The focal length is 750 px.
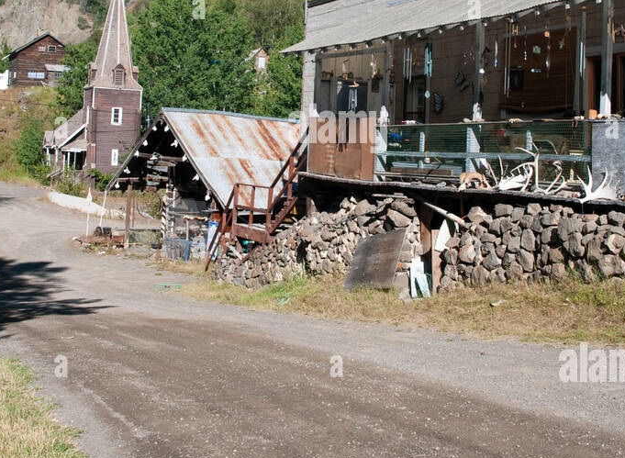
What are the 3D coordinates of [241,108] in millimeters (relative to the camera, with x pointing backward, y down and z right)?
(-56621, -9112, -5316)

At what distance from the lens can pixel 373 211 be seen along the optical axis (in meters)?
17.6

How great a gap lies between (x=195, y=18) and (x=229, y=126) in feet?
106

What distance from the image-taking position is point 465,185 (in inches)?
570

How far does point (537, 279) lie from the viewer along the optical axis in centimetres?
1274

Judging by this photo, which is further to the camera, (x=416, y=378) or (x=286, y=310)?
(x=286, y=310)

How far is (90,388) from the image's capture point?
8.82m

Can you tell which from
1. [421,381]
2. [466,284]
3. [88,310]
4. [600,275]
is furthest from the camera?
[88,310]

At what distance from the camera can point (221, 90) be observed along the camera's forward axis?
5576 centimetres

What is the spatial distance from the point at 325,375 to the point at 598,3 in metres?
7.92

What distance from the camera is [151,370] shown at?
9.73 metres

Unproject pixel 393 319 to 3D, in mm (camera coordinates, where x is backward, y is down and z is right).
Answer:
(-13818, 1634, 1475)

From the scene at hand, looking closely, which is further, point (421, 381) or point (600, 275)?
point (600, 275)

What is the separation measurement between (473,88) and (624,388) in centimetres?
1155

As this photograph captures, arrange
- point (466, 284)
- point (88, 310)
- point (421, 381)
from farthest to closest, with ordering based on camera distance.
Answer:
point (88, 310)
point (466, 284)
point (421, 381)

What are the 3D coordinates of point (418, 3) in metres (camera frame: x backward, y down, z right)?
(-20.14, -6.18, 2.89)

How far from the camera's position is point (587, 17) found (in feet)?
51.1

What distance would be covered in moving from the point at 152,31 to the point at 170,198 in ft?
105

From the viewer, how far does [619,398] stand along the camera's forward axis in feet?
24.5

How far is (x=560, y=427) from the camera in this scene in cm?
662

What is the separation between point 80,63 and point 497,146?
57212 mm

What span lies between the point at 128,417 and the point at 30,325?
7.76 metres
